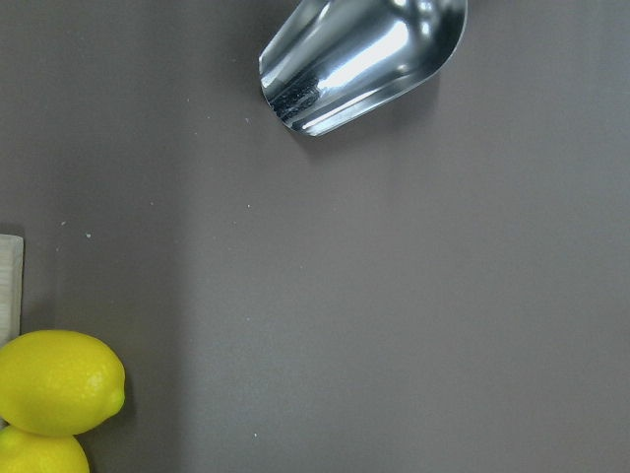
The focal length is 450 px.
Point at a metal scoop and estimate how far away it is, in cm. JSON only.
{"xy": [342, 58], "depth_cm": 31.3}
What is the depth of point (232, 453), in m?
0.358
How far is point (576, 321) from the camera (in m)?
0.372
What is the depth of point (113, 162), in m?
0.331
